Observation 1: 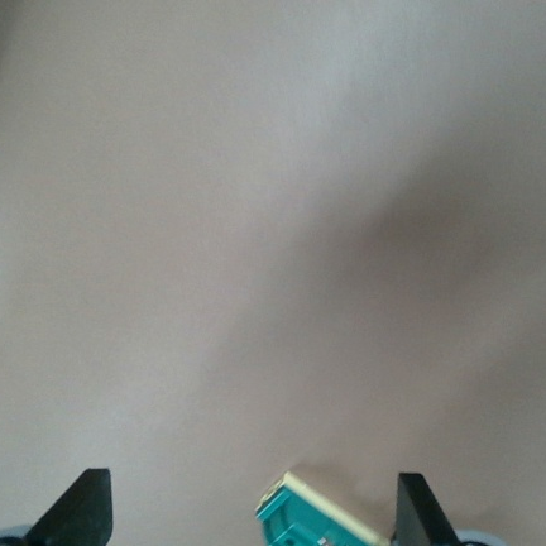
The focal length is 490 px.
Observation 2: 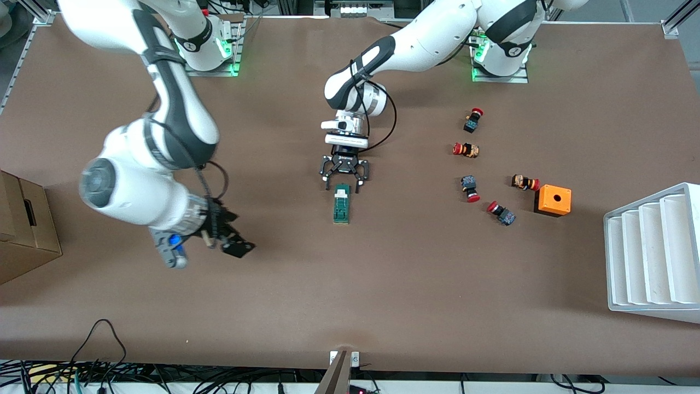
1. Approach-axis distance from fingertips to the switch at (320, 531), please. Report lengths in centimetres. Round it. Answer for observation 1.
Around 22 centimetres
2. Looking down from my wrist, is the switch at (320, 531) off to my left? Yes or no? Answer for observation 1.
No
